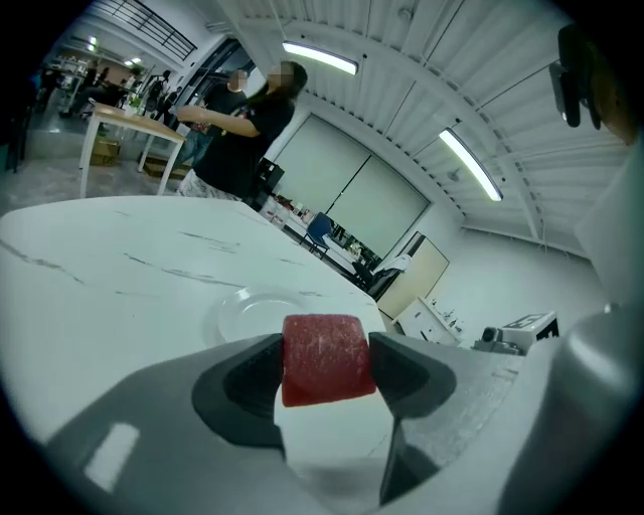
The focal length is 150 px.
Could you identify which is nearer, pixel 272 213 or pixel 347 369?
pixel 347 369

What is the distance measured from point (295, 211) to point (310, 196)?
0.509m

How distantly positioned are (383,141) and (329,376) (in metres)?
3.934

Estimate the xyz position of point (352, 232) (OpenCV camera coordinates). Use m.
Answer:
(0.688, -0.579, 3.536)

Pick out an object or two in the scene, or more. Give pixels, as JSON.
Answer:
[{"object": "person", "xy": [240, 120]}]

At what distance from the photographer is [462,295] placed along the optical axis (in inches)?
84.60

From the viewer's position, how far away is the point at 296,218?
11.057ft

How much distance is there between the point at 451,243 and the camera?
120.25 inches

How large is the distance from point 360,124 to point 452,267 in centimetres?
375.9

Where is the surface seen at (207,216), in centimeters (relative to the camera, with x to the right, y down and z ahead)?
(-30.5, -10.7, 33.6)

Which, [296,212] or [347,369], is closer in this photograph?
[347,369]

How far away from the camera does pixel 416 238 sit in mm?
3073

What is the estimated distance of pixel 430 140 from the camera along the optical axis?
1840 mm

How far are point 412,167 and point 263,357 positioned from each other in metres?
3.924

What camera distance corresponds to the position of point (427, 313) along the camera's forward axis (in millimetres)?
2197

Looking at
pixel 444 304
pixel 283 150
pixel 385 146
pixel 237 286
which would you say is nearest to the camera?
pixel 237 286

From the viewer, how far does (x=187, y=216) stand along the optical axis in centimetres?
27.6

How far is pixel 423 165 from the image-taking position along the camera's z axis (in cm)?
260.2
